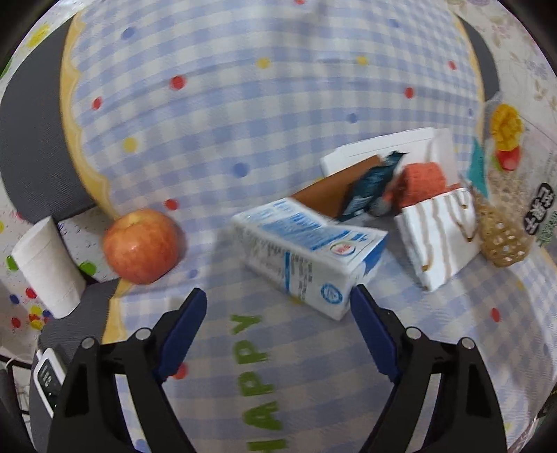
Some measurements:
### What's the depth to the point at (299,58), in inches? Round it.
6 in

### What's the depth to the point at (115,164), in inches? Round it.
6 in

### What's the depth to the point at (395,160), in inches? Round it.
7 in

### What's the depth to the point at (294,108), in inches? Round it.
7 in

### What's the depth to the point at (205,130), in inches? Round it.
6 in

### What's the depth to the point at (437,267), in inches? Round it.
5 in

